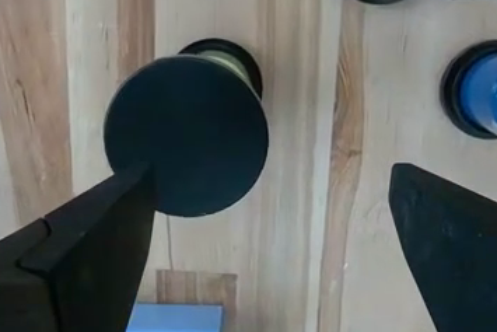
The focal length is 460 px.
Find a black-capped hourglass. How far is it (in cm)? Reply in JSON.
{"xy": [188, 130], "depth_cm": 12.6}
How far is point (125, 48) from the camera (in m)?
0.222
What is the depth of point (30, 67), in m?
0.227
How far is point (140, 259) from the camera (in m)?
0.096
